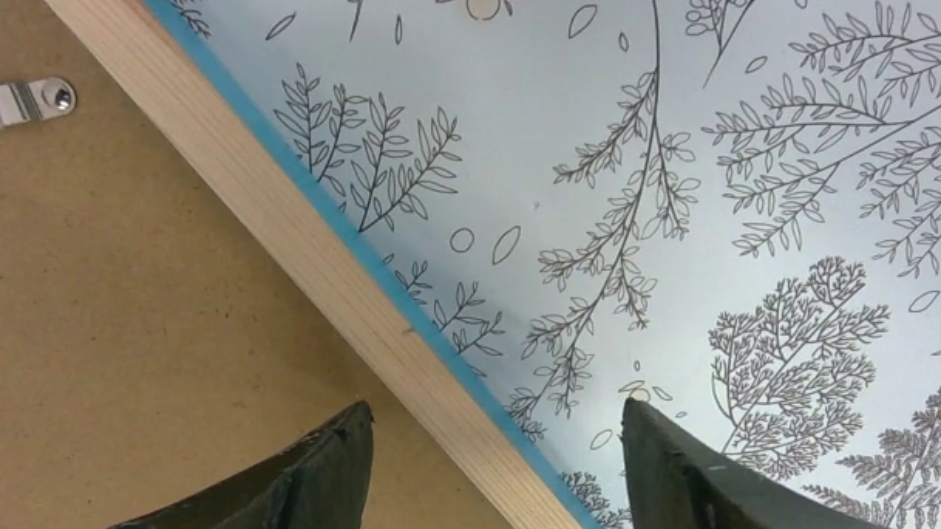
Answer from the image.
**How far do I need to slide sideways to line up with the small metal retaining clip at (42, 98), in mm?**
Left 98 mm

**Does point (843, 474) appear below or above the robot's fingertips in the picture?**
Below

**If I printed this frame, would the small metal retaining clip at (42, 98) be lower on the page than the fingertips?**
No

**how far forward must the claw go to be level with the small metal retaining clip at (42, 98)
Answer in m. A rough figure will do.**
About 0.04 m

